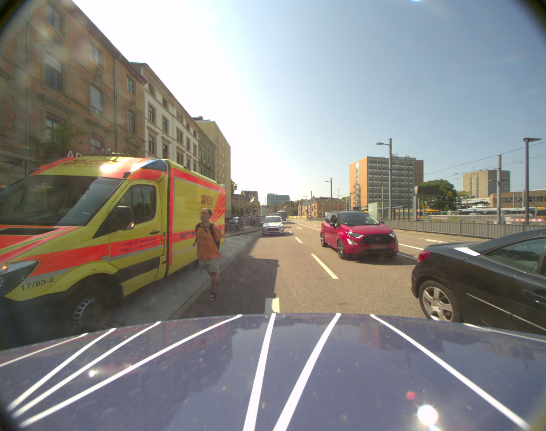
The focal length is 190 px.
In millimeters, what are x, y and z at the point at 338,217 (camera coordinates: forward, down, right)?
(7479, -9, 2519)

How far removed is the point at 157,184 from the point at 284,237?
37.6 ft

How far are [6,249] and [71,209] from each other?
83.7 inches

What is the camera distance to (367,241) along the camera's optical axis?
554cm

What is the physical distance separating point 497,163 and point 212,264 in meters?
27.7

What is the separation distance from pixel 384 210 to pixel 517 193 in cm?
4472

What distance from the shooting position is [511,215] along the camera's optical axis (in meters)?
32.8

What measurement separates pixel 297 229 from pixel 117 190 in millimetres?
18767

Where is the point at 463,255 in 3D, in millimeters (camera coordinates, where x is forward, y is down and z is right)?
(2697, 532, 2670)

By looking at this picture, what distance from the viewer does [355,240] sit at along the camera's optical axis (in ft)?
18.6

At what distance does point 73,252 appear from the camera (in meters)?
2.21

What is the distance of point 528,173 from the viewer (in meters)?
8.50

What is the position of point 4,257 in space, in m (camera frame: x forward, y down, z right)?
(1.86, 0.38, -2.62)

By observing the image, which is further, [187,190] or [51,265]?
[187,190]

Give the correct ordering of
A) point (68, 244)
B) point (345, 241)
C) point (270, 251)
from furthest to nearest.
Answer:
point (270, 251)
point (345, 241)
point (68, 244)

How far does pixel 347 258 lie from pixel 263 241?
7.15 metres

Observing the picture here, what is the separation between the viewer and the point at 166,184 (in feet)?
11.8

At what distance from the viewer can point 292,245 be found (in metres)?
10.2

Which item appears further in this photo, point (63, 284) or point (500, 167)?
point (500, 167)

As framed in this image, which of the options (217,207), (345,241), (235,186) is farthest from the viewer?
(235,186)

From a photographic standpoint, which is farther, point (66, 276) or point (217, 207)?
point (217, 207)

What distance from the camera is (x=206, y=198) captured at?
566cm

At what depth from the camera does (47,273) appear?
1.97m
